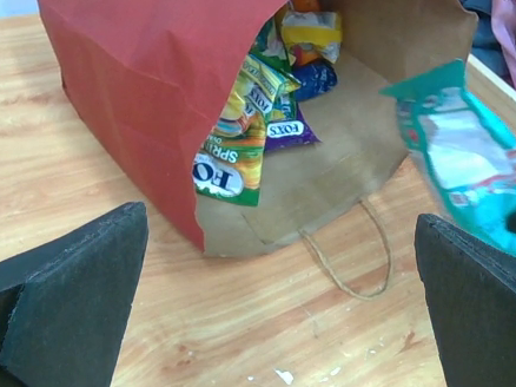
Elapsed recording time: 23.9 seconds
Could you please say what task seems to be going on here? Moving packets into or out of a bag
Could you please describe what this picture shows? A red paper bag with a tan inside lies on its side on a wooden surface with colorful packets in it, while a blurry teal packet is at the right and dark gripper fingers are at the lower edges.
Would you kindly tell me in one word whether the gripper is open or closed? Open
Work out how far left or right the red paper bag seen at x=157, y=28 is from the claw. With respect to the gripper tips, the lateral displacement of the red paper bag seen at x=157, y=28 is 8.6 centimetres to the left.
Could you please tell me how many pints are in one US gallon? Eight pints
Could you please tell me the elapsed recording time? The elapsed recording time is 23.9 seconds.
